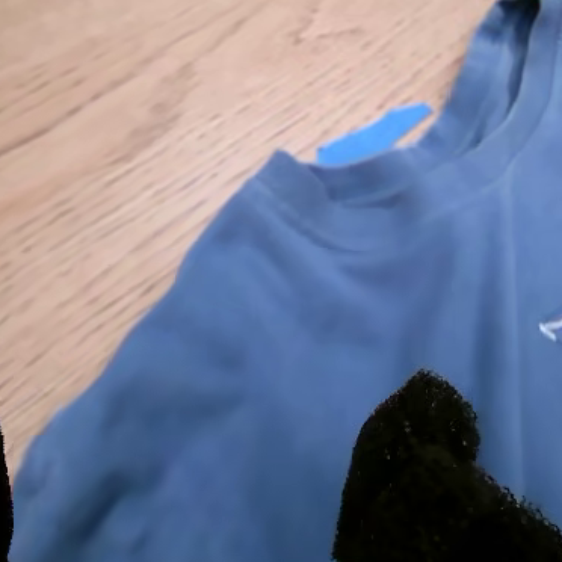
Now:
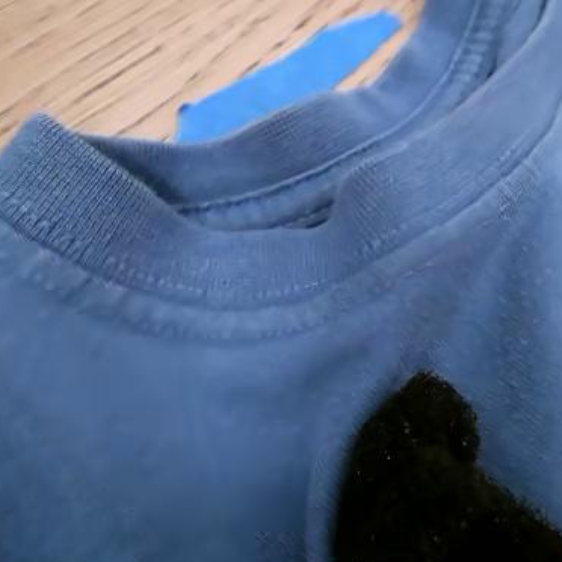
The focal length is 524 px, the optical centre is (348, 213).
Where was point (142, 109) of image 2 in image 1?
[299, 147]
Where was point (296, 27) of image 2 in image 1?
[377, 108]
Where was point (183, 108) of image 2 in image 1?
[319, 148]
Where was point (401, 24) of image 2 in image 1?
[432, 111]
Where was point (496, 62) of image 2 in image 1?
[481, 137]
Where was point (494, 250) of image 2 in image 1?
[466, 229]
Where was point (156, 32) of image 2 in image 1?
[305, 106]
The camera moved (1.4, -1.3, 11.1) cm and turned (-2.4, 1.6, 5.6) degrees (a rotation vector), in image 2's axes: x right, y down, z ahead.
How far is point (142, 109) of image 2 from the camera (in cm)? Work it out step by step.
In image 1: (299, 147)
Lens distortion: small
With the camera's turn undone = (299, 147) rotated by (2.4, -1.6, -5.6) degrees = (277, 130)
Parallax in x = 277 − 142 = 135 px
Pixels from centre = 277 − 348 = -71 px
Depth = (focal length × move right − pixels from centre × move ahead) ÷ parallax = (524 × 1.4 − (-71) × 11.1) ÷ 135 = (733.6 − (-788.1)) ÷ 135 = 1521.7 ÷ 135 = 11.3 cm
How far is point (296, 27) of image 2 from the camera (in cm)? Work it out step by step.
In image 1: (377, 108)
Lens distortion: small
With the camera's turn undone = (377, 108) rotated by (2.4, -1.6, -5.6) degrees = (351, 83)
Parallax in y = 83 − 27 = 56 px
Pixels from centre = 83 − 213 = -130 px
Depth = (focal length × move down − pixels from centre × move ahead) ÷ parallax = (524 × (-1.3) − (-130) × 11.1) ÷ 56 = (-681.2 − (-1443)) ÷ 56 = 761.8 ÷ 56 = 13.6 cm
